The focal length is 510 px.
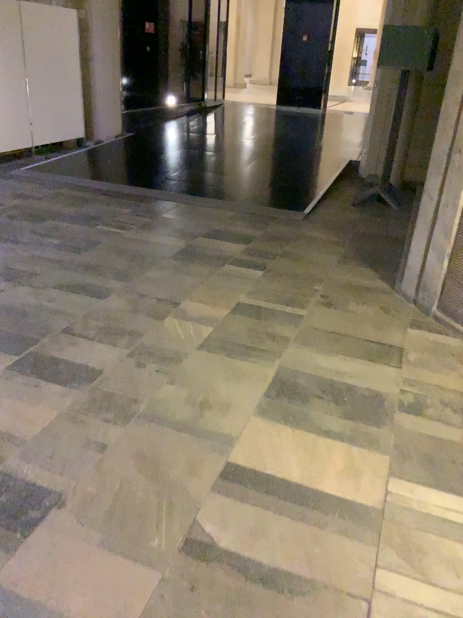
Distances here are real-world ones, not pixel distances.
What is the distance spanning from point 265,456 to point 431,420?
828 millimetres

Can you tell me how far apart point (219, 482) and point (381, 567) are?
61 centimetres

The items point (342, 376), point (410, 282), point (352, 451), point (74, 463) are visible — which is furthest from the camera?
point (410, 282)

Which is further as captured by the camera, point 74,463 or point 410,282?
point 410,282

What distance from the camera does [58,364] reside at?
2.55 meters

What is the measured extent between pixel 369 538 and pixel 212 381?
41.1 inches

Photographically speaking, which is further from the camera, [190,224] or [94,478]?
[190,224]

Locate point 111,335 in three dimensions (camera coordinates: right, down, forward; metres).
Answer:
(-0.66, 0.18, 2.84)

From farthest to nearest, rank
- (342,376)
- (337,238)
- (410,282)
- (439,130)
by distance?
(337,238), (410,282), (439,130), (342,376)

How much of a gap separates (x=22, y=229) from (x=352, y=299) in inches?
112

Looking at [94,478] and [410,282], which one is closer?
[94,478]

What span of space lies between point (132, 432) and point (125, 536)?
517 millimetres

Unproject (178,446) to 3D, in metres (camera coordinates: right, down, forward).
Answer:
(-0.21, 0.58, 2.06)

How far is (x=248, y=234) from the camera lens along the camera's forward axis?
463 centimetres

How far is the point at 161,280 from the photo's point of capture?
3570 mm

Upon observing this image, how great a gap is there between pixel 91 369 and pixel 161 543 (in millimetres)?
1090

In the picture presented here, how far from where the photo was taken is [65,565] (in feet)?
5.10

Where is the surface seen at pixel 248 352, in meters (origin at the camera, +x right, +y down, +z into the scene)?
(0.10, 0.27, 2.77)

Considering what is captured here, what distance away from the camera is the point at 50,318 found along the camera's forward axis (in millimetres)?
2957

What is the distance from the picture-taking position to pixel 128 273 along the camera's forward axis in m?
3.65

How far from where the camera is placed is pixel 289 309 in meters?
3.29

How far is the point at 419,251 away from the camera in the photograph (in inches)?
131

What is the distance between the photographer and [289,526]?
175 cm
